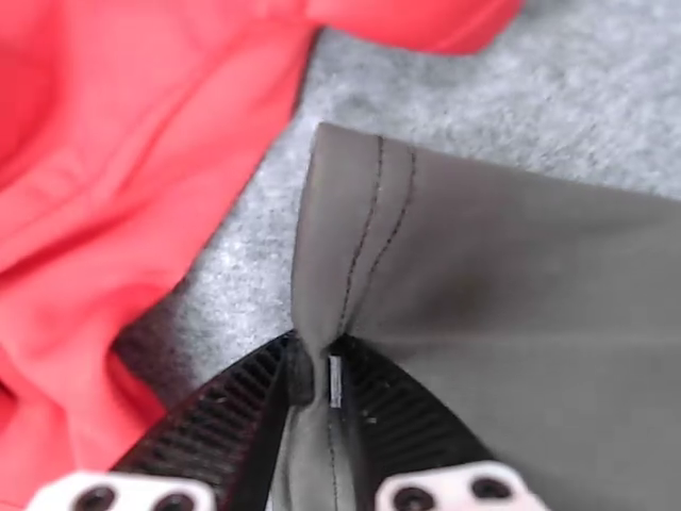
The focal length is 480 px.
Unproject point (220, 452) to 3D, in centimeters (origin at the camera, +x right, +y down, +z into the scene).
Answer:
(-1.8, 3.4, 8.3)

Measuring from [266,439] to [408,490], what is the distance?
34 mm

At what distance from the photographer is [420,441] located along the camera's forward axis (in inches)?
3.32

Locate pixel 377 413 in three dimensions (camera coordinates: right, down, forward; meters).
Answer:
(0.009, 0.030, 0.091)

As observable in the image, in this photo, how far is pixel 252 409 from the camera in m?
0.092

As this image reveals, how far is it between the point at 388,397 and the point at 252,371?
29 mm

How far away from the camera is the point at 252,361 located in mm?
105

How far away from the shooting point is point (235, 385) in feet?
0.324

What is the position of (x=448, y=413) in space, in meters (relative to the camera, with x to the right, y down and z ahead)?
(0.022, 0.030, 0.090)

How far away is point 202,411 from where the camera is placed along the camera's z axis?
0.092m

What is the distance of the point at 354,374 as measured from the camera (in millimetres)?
102

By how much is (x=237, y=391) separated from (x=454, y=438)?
4.2 cm

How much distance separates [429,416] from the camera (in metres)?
0.090

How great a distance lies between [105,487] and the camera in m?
0.072

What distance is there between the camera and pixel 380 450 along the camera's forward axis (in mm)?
82
